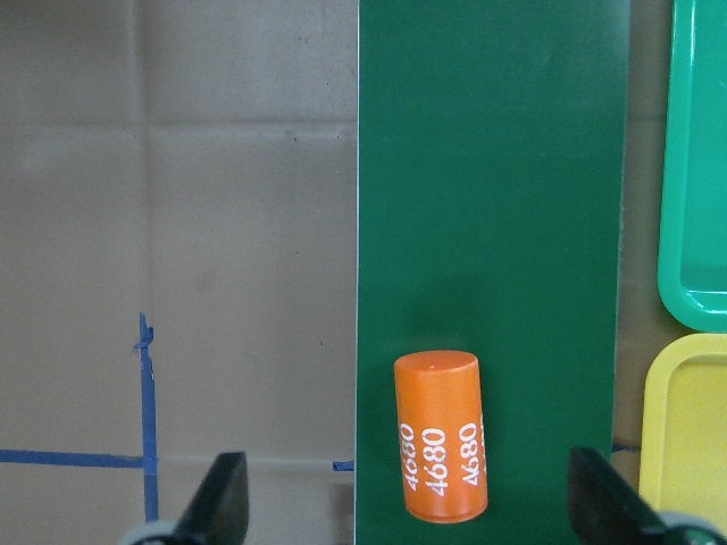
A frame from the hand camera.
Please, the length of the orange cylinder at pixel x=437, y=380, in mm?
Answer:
88
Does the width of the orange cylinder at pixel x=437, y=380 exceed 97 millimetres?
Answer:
No.
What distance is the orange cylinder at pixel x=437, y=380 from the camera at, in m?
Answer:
0.26
